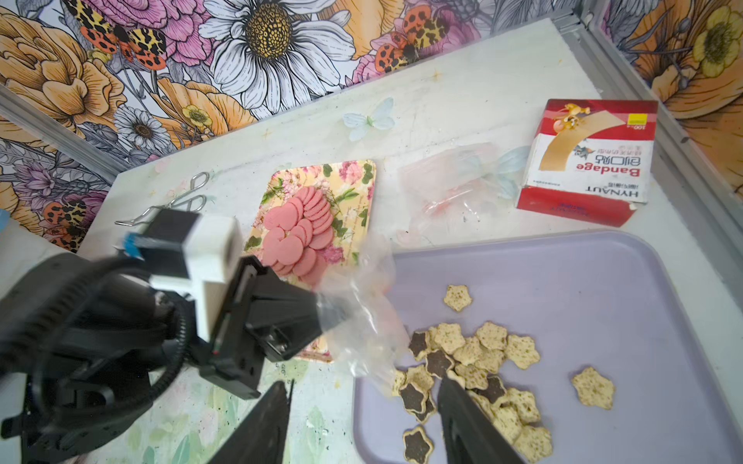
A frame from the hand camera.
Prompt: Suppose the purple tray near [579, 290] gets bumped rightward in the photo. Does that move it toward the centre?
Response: no

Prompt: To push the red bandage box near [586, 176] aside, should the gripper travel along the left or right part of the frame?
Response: right

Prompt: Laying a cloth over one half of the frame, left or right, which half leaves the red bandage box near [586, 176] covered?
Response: right

